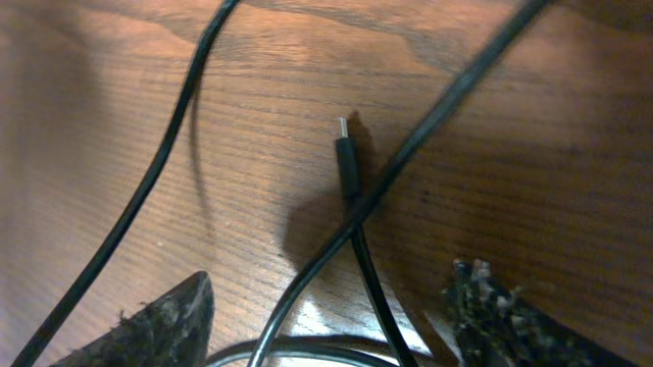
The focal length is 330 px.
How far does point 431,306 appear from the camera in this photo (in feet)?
0.330

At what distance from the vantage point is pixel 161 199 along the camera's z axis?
0.148m

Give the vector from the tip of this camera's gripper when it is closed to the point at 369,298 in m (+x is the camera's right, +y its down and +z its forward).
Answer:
(0.015, 0.002, 0.011)

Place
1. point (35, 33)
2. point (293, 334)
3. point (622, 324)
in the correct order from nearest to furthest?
point (622, 324) < point (293, 334) < point (35, 33)

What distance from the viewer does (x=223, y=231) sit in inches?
5.25

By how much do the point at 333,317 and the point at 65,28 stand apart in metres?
0.202

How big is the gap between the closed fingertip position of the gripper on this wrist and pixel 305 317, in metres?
0.028

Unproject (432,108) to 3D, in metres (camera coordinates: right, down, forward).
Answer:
(0.033, -0.022, 0.100)

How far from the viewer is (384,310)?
0.340ft

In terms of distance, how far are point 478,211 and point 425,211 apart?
0.048 feet

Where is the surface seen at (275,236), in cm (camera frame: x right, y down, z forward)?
(-1.8, 2.0, 12.3)

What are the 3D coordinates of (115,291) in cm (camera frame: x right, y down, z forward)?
(-10.2, 5.3, 16.1)

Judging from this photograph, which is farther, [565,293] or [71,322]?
[71,322]

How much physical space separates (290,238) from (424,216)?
1.90 inches

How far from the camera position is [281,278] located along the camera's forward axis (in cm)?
12.2

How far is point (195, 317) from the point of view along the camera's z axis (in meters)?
0.095

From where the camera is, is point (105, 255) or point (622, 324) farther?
point (105, 255)

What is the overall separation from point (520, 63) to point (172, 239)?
144 mm

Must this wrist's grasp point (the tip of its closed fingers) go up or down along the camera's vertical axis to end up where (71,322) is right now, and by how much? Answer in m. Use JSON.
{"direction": "down", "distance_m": 0.041}

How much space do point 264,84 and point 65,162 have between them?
13.1 cm

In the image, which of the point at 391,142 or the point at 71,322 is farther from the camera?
the point at 71,322

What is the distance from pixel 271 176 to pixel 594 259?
100 millimetres

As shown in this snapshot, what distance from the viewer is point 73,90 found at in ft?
0.569

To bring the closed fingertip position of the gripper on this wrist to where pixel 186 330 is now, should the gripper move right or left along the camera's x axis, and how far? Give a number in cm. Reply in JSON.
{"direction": "left", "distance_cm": 3.7}

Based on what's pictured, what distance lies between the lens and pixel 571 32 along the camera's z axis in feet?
0.282

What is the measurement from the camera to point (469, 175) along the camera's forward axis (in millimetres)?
96

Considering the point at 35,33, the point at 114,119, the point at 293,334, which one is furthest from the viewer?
the point at 35,33
